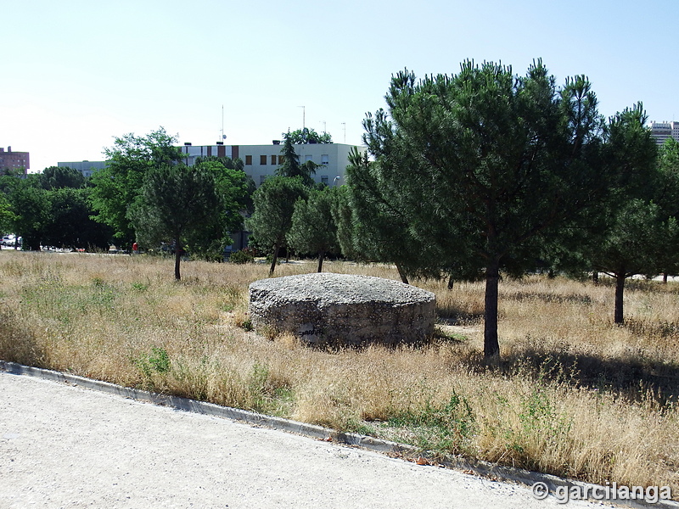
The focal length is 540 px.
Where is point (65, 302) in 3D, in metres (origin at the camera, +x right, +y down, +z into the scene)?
(-5.72, 1.00, 11.18)

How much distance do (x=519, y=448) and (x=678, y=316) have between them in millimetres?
11403

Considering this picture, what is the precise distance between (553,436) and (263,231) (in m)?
22.5

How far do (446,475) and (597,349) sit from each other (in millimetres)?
6642

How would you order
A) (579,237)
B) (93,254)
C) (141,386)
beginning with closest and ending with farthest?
(141,386)
(579,237)
(93,254)

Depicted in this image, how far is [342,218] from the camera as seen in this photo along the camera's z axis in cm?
1875

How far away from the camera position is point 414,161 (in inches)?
333

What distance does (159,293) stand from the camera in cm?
1461

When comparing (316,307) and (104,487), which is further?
(316,307)

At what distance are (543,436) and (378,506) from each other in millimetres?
1638

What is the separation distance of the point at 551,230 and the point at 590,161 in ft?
3.91

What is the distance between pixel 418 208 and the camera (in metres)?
8.59

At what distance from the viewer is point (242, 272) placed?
2267 cm

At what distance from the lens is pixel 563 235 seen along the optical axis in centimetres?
866

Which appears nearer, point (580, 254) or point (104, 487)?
point (104, 487)

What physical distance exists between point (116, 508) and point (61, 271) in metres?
17.8

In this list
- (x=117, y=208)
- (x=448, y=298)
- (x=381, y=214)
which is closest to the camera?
(x=381, y=214)

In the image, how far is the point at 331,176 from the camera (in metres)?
62.6

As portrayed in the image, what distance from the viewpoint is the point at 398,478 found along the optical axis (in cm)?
423

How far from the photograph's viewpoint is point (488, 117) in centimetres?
795

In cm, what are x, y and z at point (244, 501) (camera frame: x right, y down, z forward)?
(-67, 175, 380)

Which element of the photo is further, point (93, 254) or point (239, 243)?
point (239, 243)

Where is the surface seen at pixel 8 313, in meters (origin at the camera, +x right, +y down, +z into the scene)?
(-5.61, 1.00, 9.05)
